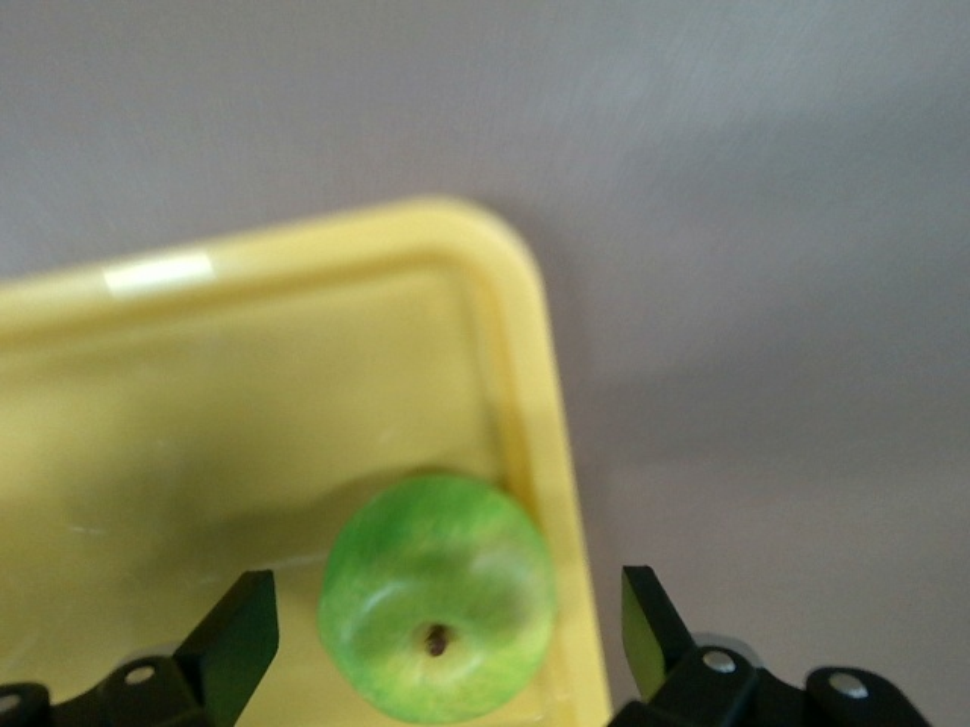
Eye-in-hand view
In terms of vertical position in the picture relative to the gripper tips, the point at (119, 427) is further up.
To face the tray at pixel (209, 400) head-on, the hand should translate 95 mm to the left and 39 mm up.
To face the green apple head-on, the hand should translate 6 mm to the left and 19 mm down.
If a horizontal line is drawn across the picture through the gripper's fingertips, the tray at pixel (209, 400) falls above it.
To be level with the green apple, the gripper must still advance 15 mm.
